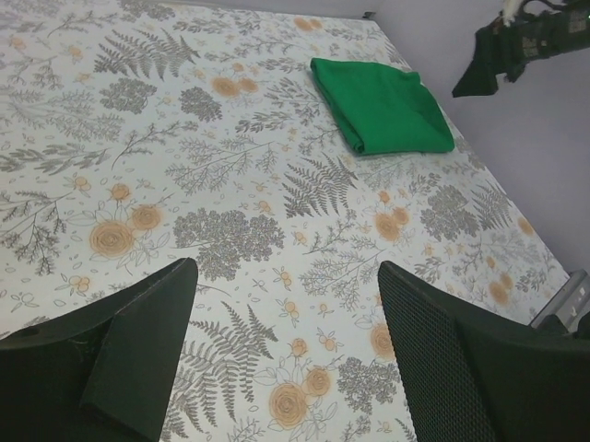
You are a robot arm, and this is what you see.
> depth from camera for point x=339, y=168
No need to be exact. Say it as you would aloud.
Five hundred forty-nine millimetres.
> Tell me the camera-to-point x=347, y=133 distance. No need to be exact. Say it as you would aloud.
Five hundred seventy-six millimetres.
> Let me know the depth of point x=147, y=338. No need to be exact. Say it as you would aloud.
One hundred millimetres.
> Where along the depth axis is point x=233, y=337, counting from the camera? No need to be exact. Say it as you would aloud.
Three hundred fifty-nine millimetres.
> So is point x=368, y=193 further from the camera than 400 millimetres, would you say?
Yes.
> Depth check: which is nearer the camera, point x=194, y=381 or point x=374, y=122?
Point x=194, y=381.
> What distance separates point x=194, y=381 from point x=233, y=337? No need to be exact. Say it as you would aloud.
Fifty-five millimetres.
